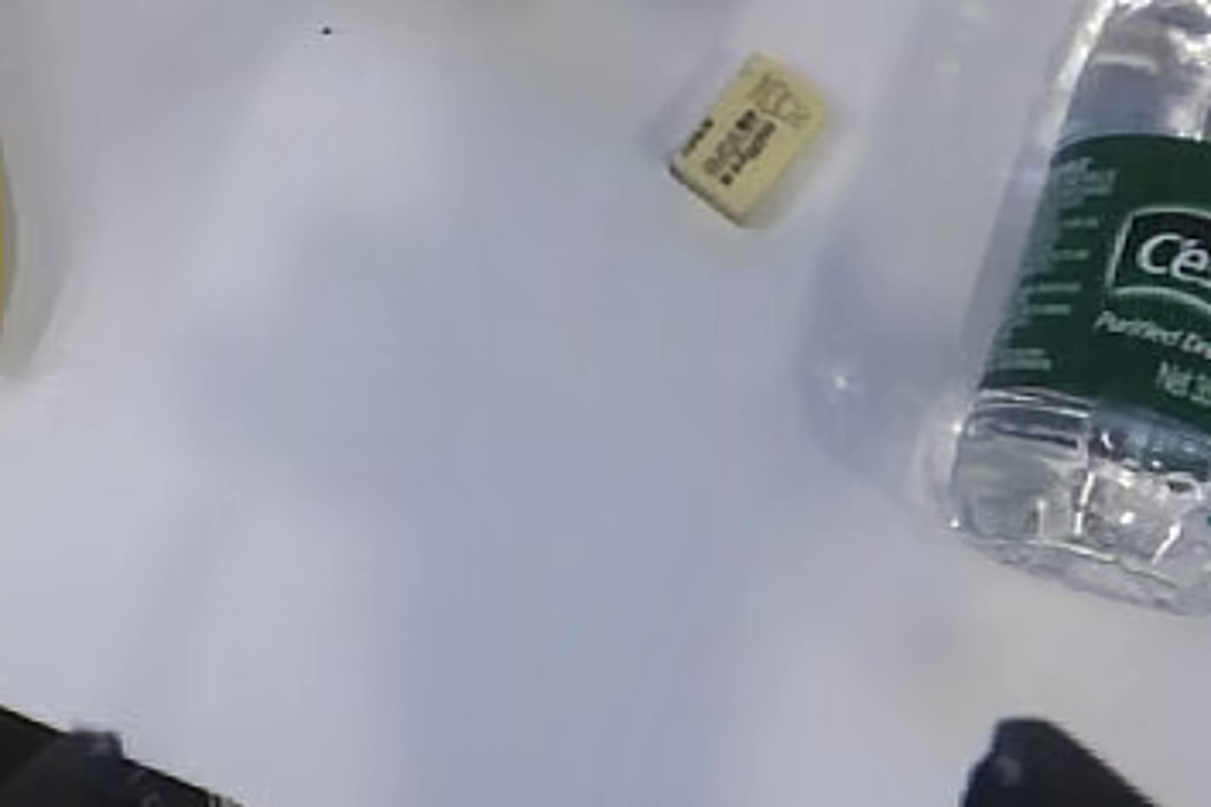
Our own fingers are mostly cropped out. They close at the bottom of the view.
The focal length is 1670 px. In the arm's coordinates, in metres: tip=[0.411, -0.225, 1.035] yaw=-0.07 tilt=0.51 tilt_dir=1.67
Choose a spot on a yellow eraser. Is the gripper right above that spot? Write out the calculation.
Yellow eraser: at (767, 117)
Spot straight below the gripper: (623, 625)
Error right in the image ≈ 0.032 m
Error up in the image ≈ 0.112 m
Image right, in the arm's axes = (cos(yaw), sin(yaw)) = (cos(-0.07), sin(-0.07)) = (0.998, -0.070)
Image up, in the arm's axes = (-sin(yaw), cos(yaw)) = (0.070, 0.998)
Move = error right · image right + error up · image up = 0.032 · (0.998, -0.070) + 0.112 · (0.070, 0.998) = (0.040, 0.110) m
Target = tip + move = (0.411, -0.225) + (0.040, 0.110) = (0.451, -0.115) m
Length of the move = √(0.040² + 0.110²) = 0.117 m
Lined up (within 0.02 m)? 0.117 ≥ 0.02, so no
